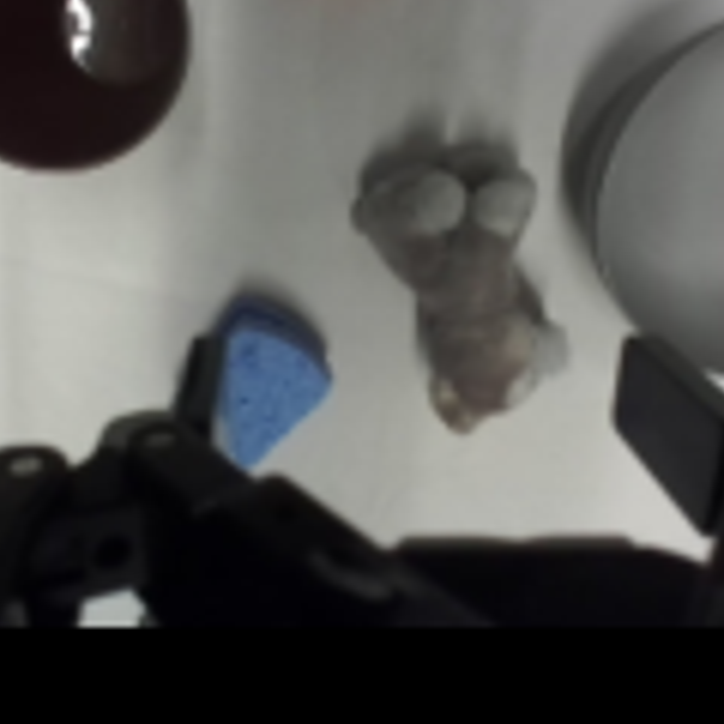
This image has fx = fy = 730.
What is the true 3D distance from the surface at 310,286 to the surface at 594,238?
roughly 145 mm
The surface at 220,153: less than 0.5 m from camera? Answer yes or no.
yes
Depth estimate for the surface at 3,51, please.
roughly 273 mm
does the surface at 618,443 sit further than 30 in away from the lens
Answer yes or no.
no
